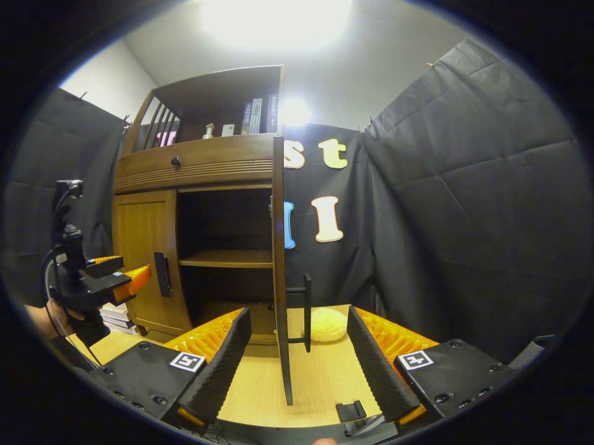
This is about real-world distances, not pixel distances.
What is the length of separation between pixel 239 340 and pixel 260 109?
0.76 m

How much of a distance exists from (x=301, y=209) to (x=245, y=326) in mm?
1096

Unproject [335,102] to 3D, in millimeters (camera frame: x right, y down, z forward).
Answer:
(333, -1197, 1423)

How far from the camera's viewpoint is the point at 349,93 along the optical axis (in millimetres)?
1433

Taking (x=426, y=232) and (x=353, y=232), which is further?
(x=353, y=232)

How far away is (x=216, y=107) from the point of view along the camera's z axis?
0.74 m

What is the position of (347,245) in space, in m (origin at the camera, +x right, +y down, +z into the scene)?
(0.320, 0.162, 1.226)

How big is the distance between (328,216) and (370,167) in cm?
46.4

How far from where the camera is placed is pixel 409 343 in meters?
0.08

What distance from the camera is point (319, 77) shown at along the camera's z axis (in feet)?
4.59

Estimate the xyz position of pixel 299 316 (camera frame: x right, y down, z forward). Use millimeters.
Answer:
(9, 500, 837)

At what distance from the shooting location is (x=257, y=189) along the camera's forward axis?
1.597ft

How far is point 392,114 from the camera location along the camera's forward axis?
0.86 metres

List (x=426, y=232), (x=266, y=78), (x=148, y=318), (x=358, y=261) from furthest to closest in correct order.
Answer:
(x=358, y=261) → (x=426, y=232) → (x=266, y=78) → (x=148, y=318)

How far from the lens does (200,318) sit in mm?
594

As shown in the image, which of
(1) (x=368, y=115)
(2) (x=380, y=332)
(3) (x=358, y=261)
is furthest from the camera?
(1) (x=368, y=115)

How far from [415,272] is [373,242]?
0.35m

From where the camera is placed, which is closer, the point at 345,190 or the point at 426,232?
the point at 426,232

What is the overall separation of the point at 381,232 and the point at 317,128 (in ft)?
3.10

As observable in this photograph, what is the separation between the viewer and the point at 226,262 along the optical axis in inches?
19.38

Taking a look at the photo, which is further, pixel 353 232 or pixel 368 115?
pixel 368 115

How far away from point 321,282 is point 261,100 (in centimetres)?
117.3

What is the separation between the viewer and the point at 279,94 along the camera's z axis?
0.51m
